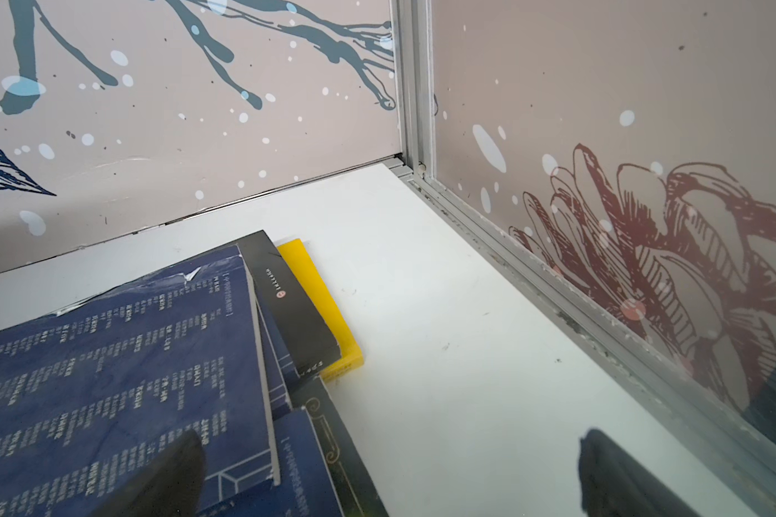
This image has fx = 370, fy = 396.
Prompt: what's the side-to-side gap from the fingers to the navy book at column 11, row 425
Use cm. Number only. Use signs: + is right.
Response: -16.7

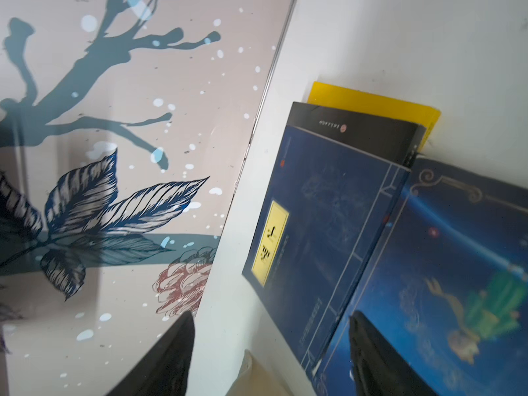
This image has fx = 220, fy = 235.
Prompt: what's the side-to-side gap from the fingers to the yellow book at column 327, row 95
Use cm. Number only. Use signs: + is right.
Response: 5.9

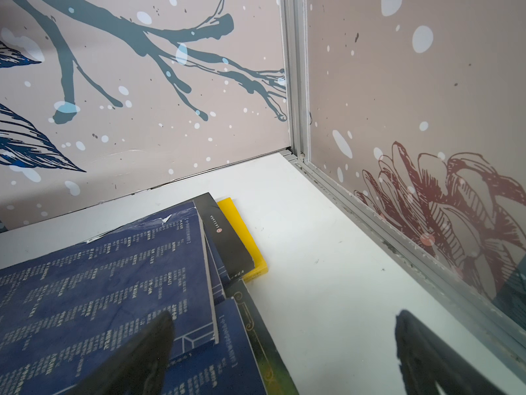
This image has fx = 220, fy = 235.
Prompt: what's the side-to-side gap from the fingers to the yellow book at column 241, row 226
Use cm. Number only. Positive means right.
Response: -6.0

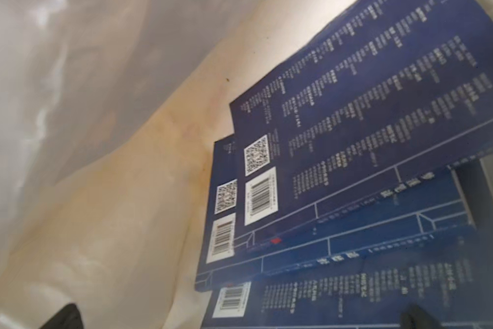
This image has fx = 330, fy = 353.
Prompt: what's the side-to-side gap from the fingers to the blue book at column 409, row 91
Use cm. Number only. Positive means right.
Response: 9.1

